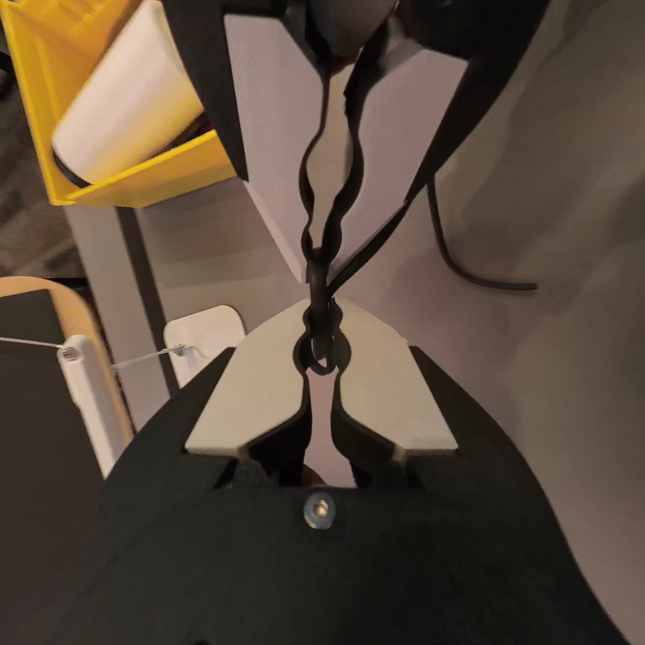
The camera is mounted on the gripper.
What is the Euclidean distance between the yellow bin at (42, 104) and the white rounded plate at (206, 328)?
About 31.8 cm
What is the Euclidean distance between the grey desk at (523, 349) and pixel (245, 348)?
About 25.3 cm
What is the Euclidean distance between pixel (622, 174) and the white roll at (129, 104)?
About 41.4 cm
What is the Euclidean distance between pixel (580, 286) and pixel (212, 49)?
About 28.0 cm
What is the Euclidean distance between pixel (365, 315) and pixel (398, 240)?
About 18.5 cm
